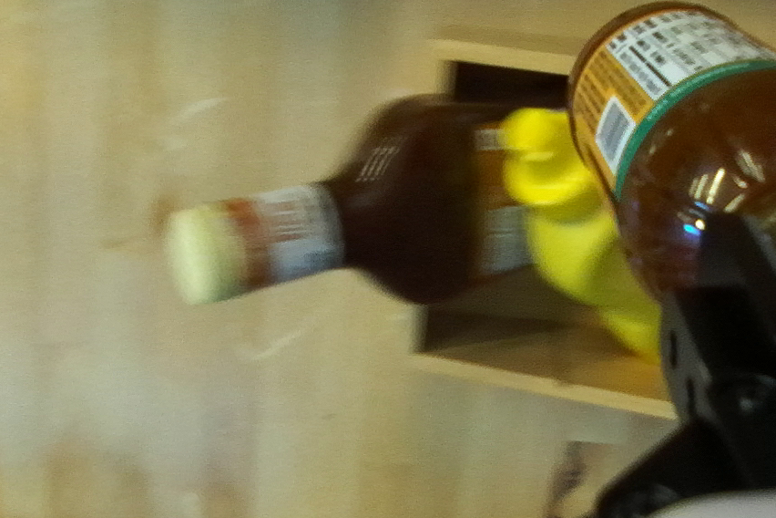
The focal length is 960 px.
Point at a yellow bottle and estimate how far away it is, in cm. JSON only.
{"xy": [572, 228], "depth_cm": 37.2}
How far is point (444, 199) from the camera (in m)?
0.37
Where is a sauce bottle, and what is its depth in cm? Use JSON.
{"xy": [718, 129], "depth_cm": 17.7}
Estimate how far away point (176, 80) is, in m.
0.46
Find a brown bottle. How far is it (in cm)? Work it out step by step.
Pixel: (413, 218)
Edge pixels: (165, 236), (502, 188)
Span in pixels = √((502 - 165)² + (236 - 188)²) = 340 px
Actual span ≈ 13.3 cm
Depth = focal length × actual span / span in pixels = 960 × 13.3 / 340 = 37.6 cm
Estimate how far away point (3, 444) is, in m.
0.52
